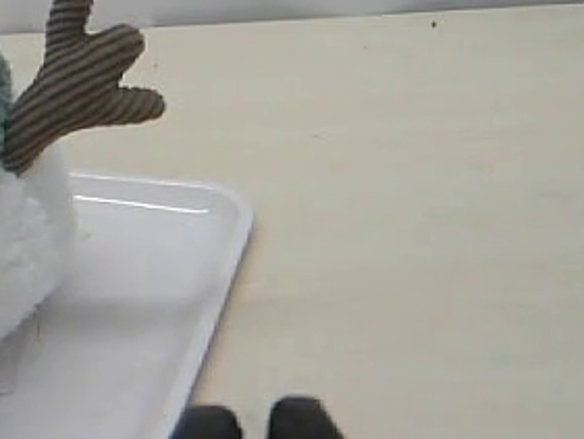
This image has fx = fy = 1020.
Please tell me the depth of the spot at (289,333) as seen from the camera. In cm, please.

about 42.2 centimetres

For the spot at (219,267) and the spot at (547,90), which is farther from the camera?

the spot at (547,90)

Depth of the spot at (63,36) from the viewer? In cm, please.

about 35.6 centimetres

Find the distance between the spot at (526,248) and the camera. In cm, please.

about 47.6 centimetres

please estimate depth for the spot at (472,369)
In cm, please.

about 40.7 centimetres

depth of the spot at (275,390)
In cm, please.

about 39.4 centimetres

